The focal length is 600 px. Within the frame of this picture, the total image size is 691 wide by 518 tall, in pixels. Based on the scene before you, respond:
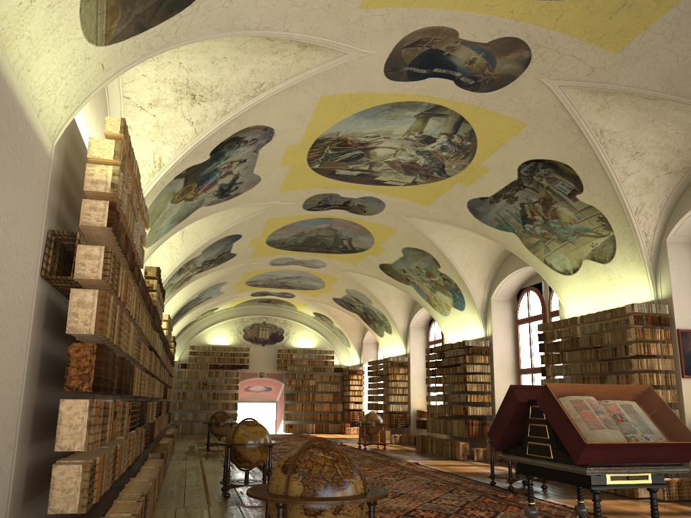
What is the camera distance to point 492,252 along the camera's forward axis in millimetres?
19305

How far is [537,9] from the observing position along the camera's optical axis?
8850 mm

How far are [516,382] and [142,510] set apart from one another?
50.2 feet

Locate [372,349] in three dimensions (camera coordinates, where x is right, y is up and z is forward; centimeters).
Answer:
(161, -460, 3526)

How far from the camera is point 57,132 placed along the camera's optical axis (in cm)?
584

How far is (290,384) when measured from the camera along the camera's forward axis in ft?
114

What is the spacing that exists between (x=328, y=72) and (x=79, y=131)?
4.32 meters

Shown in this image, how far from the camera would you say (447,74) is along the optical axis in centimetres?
1067

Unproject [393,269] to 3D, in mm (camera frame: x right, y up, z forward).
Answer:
(1847, 58, 22910)

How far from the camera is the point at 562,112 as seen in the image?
1120cm

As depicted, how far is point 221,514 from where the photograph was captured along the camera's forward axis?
9449 mm

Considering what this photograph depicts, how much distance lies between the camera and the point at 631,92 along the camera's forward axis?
33.3ft

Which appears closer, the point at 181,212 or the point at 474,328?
the point at 181,212

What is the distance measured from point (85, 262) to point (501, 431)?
4873 millimetres

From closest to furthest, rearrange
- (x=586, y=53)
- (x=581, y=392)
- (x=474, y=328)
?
(x=581, y=392)
(x=586, y=53)
(x=474, y=328)

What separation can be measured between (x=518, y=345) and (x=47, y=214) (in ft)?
54.7

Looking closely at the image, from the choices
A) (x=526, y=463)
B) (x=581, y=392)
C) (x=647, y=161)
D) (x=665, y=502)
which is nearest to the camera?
(x=581, y=392)

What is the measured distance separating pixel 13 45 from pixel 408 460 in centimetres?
1698

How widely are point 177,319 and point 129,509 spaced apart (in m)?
22.0

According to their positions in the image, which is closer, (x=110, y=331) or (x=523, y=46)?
(x=110, y=331)

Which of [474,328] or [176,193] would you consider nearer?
[176,193]

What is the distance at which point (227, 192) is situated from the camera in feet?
46.5

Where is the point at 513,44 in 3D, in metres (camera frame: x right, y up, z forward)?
(2.72, 3.67, 9.72)
